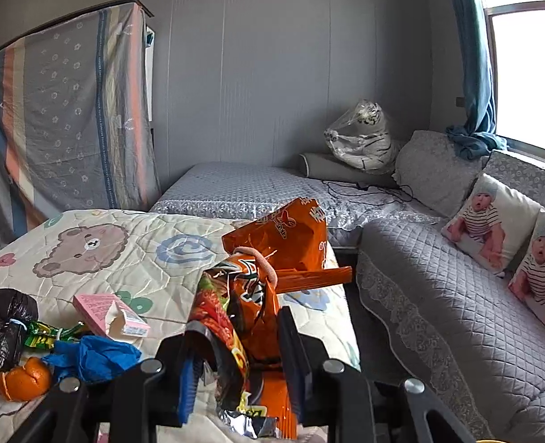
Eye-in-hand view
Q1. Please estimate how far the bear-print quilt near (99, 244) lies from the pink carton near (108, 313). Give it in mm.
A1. 278 millimeters.

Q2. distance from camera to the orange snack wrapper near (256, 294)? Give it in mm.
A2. 118 millimeters.

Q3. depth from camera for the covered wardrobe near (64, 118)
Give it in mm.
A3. 1273 millimeters.

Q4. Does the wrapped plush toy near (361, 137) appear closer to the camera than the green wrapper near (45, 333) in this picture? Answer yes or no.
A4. No.

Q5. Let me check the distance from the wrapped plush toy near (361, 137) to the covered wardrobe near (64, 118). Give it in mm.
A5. 1991 millimeters.

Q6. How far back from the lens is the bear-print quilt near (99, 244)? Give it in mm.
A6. 480 millimeters.

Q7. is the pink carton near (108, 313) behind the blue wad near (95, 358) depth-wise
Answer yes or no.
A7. Yes.

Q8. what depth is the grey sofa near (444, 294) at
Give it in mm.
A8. 643 millimeters.

